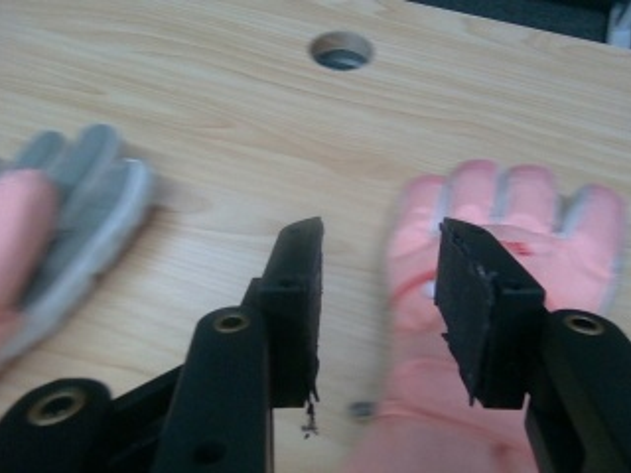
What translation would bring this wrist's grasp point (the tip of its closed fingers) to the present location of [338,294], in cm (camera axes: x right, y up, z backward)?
(-0.3, -2.1, -10.8)

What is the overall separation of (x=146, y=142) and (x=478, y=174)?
20.4 centimetres

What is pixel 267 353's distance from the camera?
0.217ft

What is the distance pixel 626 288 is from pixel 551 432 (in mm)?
197

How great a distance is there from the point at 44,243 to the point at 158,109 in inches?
5.20

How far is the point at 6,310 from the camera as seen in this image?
0.605 ft

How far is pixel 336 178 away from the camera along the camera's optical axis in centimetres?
25.9

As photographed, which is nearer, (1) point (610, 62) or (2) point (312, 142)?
(2) point (312, 142)

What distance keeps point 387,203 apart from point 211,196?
0.103 m

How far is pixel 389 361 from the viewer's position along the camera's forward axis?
0.201 m

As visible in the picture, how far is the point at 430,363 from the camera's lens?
16.3cm

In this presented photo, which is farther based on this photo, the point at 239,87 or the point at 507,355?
the point at 239,87

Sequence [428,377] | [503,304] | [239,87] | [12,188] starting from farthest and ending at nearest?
[239,87] > [12,188] > [428,377] > [503,304]

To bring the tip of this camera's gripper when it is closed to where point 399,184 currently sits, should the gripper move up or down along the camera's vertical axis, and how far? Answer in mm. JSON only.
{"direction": "up", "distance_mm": 40}

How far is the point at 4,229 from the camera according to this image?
18.4 centimetres

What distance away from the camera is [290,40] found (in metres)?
0.333

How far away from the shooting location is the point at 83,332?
21.2 centimetres

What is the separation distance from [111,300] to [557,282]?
0.208 meters

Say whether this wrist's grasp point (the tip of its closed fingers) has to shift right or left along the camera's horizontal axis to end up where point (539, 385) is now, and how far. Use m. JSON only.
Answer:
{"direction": "right", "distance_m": 0.024}

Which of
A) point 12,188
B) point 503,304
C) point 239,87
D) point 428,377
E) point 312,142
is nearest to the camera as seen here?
point 503,304

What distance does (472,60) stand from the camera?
0.317 meters

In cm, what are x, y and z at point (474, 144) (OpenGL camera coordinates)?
(10.3, 5.9, -27.2)

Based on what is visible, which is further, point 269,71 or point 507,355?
point 269,71

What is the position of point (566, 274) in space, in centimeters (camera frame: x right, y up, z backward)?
(10.3, -1.6, -17.0)

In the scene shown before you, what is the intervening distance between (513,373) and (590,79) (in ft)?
1.034

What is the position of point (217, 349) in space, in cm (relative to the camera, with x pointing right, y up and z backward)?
(-1.5, -1.7, -6.6)

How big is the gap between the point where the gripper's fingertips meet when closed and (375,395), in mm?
104
